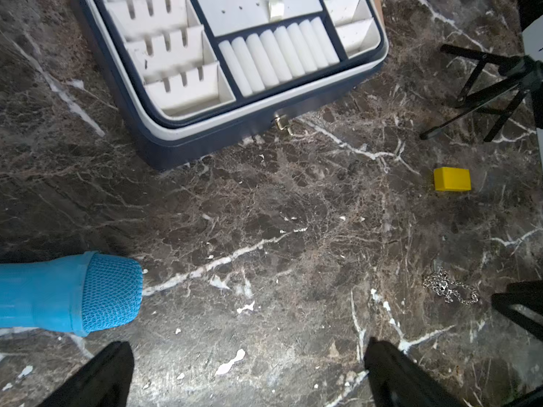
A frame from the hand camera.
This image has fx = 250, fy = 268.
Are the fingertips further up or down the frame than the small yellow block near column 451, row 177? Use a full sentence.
The fingertips are further down in the frame.

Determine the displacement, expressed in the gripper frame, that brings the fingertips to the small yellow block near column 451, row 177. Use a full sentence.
Using the gripper's own axes, the move from the fingertips to the small yellow block near column 451, row 177 is 28.2 centimetres to the right, 2.5 centimetres down and 26.2 centimetres forward.

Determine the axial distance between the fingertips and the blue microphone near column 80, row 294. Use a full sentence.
In the pointing direction, the distance still to close between the jaws and the blue microphone near column 80, row 294 is 4.4 centimetres.

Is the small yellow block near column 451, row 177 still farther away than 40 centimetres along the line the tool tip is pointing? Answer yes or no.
no

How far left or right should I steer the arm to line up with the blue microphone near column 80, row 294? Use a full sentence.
Compared with the fingertips, the blue microphone near column 80, row 294 sits off to the side by 9.7 centimetres to the left.

